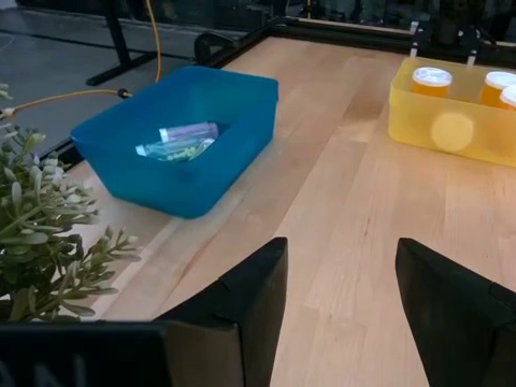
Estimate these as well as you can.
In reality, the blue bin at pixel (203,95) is 20cm wide.
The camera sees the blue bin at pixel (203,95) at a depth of 44cm.
